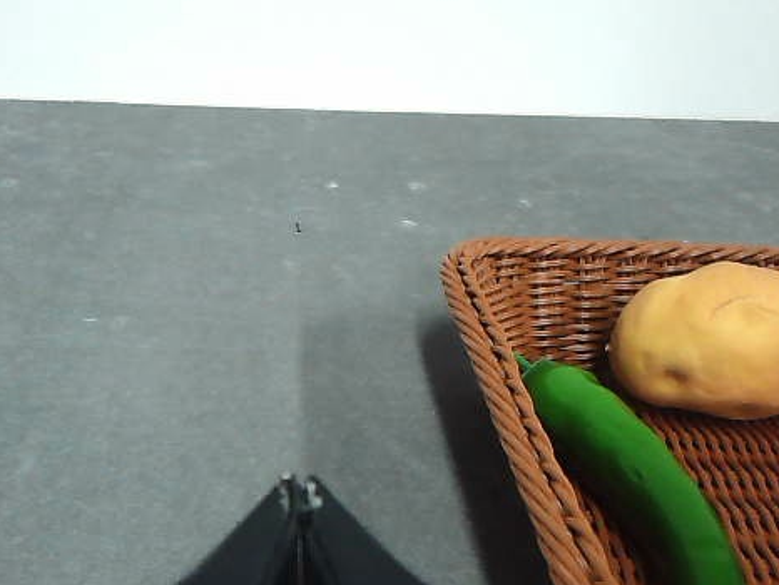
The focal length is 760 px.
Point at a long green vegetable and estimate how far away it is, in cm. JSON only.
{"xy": [639, 482], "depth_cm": 25.7}
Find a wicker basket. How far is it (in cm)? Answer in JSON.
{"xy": [505, 350], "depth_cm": 27.6}
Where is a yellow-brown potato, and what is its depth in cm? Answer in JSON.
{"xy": [722, 340], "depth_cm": 29.6}
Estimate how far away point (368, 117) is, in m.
0.720
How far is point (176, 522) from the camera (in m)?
0.285
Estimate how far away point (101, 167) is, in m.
0.584
